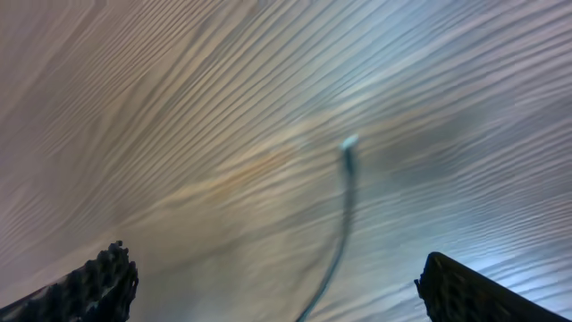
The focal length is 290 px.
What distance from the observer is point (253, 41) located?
24.6cm

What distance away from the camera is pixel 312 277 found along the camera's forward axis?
27.4 cm

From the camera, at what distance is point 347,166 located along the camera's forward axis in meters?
0.239

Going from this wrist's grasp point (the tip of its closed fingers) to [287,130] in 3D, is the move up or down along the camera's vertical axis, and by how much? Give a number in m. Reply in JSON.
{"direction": "up", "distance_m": 0.060}

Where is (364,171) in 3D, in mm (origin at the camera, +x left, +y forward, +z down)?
(-65, 235, 9)

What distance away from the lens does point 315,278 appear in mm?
273

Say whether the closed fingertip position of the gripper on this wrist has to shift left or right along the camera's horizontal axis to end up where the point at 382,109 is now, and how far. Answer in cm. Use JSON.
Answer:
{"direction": "right", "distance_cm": 7.6}

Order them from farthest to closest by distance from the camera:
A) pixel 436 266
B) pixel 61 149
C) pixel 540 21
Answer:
pixel 61 149 > pixel 540 21 > pixel 436 266

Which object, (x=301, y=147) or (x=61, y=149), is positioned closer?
(x=301, y=147)

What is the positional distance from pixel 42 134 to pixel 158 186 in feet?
0.641

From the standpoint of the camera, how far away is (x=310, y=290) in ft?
0.911

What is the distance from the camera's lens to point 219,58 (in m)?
0.260

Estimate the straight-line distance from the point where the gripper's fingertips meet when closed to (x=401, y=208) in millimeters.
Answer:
166

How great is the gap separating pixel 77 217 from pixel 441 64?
17.77 inches

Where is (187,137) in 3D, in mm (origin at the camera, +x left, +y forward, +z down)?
(97, 291, -22)

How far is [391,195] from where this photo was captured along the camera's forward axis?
23.2 cm

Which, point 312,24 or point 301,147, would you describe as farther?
point 301,147

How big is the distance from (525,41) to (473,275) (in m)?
0.181

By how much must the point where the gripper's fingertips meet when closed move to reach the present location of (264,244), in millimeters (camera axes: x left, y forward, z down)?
(19, 191, 49)

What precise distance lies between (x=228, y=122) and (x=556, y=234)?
0.264 m

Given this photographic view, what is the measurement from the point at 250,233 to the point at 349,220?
0.099 m

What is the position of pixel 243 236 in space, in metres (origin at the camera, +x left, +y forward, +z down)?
(0.040, 0.293, 0.077)

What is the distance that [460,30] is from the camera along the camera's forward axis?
192mm

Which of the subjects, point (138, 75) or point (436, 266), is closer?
point (436, 266)

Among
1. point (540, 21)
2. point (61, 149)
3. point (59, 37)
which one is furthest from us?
point (61, 149)

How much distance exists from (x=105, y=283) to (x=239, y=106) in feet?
0.655

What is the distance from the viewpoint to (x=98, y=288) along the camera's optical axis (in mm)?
79
